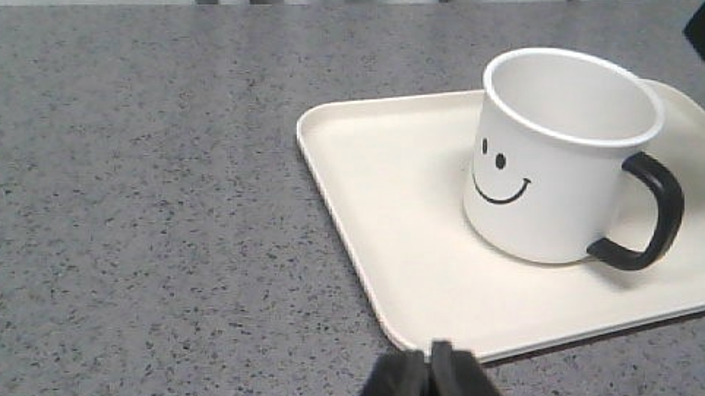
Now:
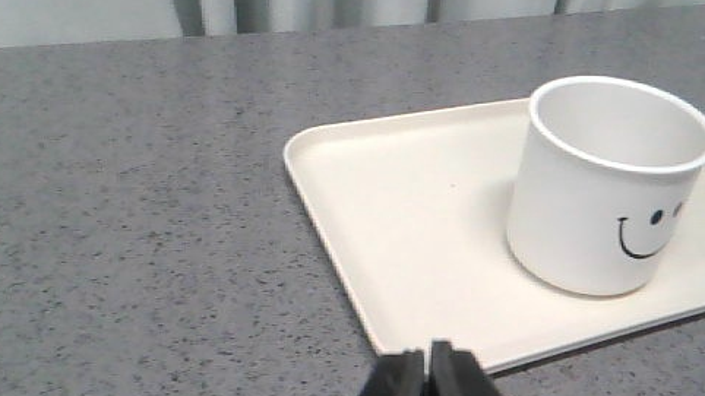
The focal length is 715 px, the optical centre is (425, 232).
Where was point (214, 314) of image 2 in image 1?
[225, 286]
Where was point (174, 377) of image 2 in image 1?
[186, 346]
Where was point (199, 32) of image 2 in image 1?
[212, 0]
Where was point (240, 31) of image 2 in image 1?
[253, 1]
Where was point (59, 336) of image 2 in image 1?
[71, 300]
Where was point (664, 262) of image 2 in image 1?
[670, 257]
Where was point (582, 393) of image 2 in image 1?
[585, 383]
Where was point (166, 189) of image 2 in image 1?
[178, 158]
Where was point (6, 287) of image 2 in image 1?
[18, 248]
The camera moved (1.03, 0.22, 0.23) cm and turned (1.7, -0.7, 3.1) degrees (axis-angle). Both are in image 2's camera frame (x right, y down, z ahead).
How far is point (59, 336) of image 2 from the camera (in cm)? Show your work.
In image 1: (71, 300)
Lens distortion: small
Corrected for the turn = (71, 300) rotated by (-1.7, 0.7, -3.1) degrees = (85, 340)
Parallax in x = 85 − 59 = 26 px
Pixels from centre = 85 − 425 = -340 px
Depth = (focal length × move right − pixels from centre × move ahead) ÷ parallax = (715 × 1.03 − (-340) × 0.23) ÷ 26 = (736.45 − (-78.2)) ÷ 26 = 814.65 ÷ 26 = 31.3 cm
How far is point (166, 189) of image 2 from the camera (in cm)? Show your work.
In image 1: (178, 158)
Lens distortion: small
Corrected for the turn = (178, 158) rotated by (-1.7, 0.7, -3.1) degrees = (185, 193)
Parallax in x = 185 − 166 = 19 px
Pixels from centre = 185 − 425 = -240 px
Depth = (focal length × move right − pixels from centre × move ahead) ÷ parallax = (715 × 1.03 − (-240) × 0.23) ÷ 19 = (736.45 − (-55.2)) ÷ 19 = 791.65 ÷ 19 = 41.7 cm
